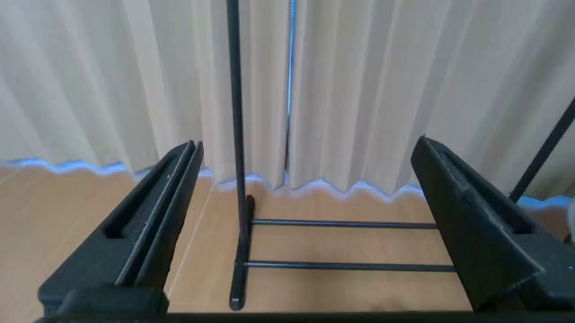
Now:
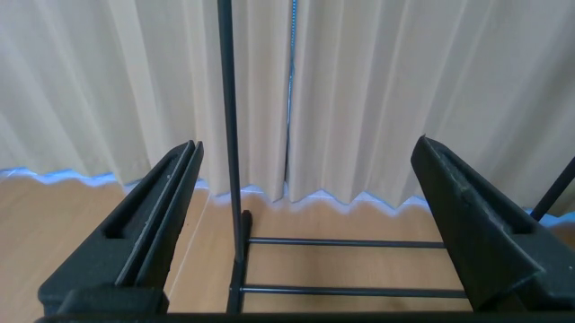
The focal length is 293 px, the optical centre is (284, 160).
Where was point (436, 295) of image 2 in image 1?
[426, 270]
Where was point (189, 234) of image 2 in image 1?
[196, 217]
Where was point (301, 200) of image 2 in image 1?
[301, 187]
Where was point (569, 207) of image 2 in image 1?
[553, 191]
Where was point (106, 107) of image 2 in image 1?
[118, 98]
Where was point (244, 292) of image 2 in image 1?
[248, 267]
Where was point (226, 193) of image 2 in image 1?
[230, 180]
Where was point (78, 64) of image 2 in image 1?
[94, 57]
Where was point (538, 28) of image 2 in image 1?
[514, 22]
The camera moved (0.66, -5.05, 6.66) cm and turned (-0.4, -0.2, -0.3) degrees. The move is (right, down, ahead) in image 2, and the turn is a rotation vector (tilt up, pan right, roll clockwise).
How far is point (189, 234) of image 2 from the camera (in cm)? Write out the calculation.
Same point in image 1: (196, 217)
Lens distortion: small
Corrected for the turn = (196, 217) rotated by (0.4, 0.2, 0.3) degrees = (197, 214)
Disparity in y = 214 - 234 = -20 px
Pixels from centre = 214 - 160 = 54 px
Depth = (focal length × move down - pixels from centre × move ahead) / disparity = (293 × (-5.05) - 54 × 6.66) / (-20) = (-1479.65 - 359.64) / (-20) = -1839.29 / (-20) = 92.0 cm
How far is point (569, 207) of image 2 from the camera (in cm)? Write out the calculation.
Same point in image 1: (553, 191)
Lens distortion: small
Corrected for the turn = (553, 191) rotated by (0.4, 0.2, 0.3) degrees = (555, 190)
Disparity in y = 190 - 207 = -17 px
Pixels from centre = 190 - 160 = 30 px
Depth = (focal length × move down - pixels from centre × move ahead) / disparity = (293 × (-5.05) - 30 × 6.66) / (-17) = (-1479.65 - 199.8) / (-17) = -1679.45 / (-17) = 98.8 cm
